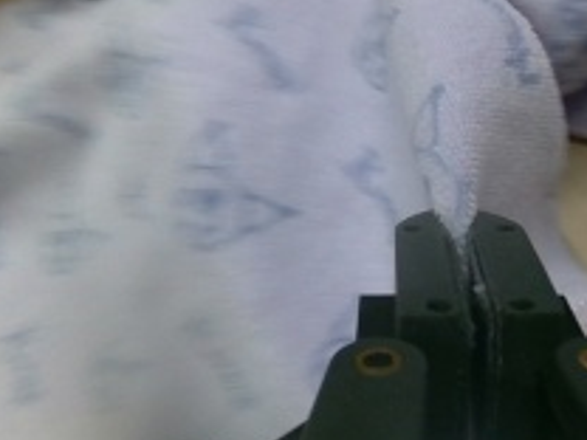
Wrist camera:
Depth order question: does the spot at [227, 373] come after the spot at [21, 269] going away from the camera? No
Depth order question: does the spot at [196, 353] come after the spot at [373, 32] going away from the camera? No
Depth order question: does the spot at [523, 190] come after the spot at [18, 424] going away from the camera? No
Distance from the spot at [523, 190] to the spot at [18, 424]? Round it. Don't use digits. Fifteen centimetres
Is the camera more than 49 centimetres away from the spot at [136, 148]? No
distance the spot at [21, 269] and the spot at [227, 373]
Round it. Don't use digits. Nine centimetres
